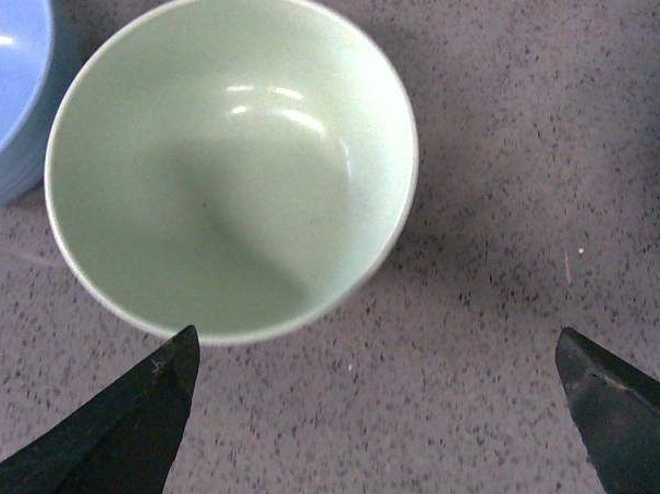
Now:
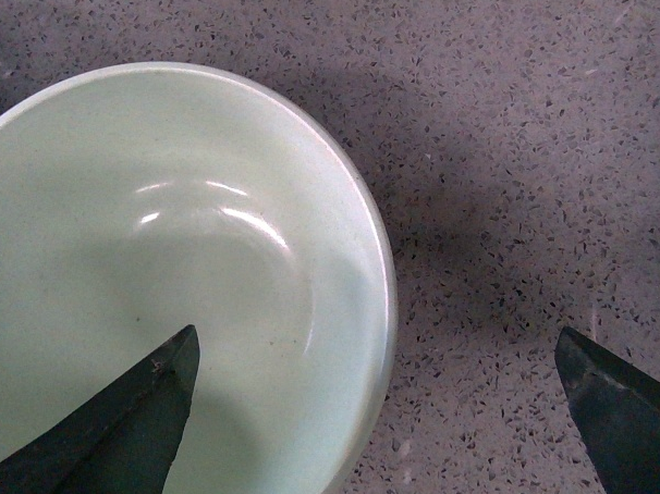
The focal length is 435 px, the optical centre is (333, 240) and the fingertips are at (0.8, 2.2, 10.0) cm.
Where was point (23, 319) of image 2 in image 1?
[119, 191]
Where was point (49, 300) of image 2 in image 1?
[138, 180]
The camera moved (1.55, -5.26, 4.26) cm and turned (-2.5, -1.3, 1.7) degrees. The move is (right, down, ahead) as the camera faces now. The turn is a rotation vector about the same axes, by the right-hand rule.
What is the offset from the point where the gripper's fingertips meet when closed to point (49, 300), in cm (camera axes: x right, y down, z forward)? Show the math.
Same point in image 1: (138, 180)
Lens distortion: small
Without the rotation = (138, 180) rotated by (2.5, 1.3, -1.7) degrees = (147, 167)
Disparity in y = 167 - 300 = -133 px
Pixels from centre = 167 - 240 = -73 px
Depth = (focal length * move down - pixels from centre * move ahead) / disparity = (435 * (-5.26) - (-73) * 4.26) / (-133) = (-2288.1 - (-310.98)) / (-133) = -1977.12 / (-133) = 14.9 cm
Right of the camera ≈ -9.9 cm
Down from the camera ≈ 2.1 cm
Offset = (right, down, depth) - fingertips = (-9.9, 2.1, 14.9) - (0.8, 2.2, 10.0) = (-10.7, -0.1, 4.9) cm
Between the fingers? no
